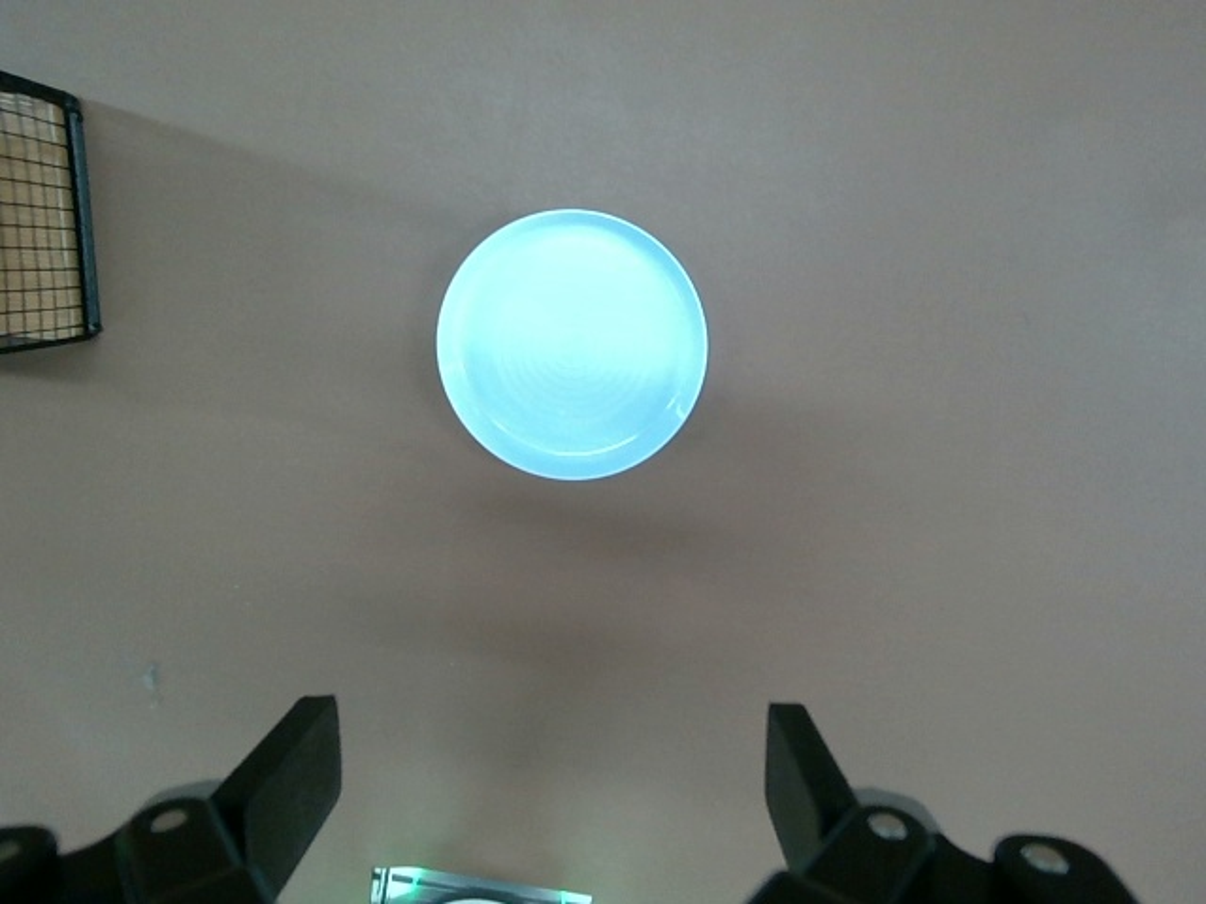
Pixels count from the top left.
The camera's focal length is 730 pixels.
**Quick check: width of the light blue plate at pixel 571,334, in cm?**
18.3 centimetres

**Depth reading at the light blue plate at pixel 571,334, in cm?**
51.0 centimetres

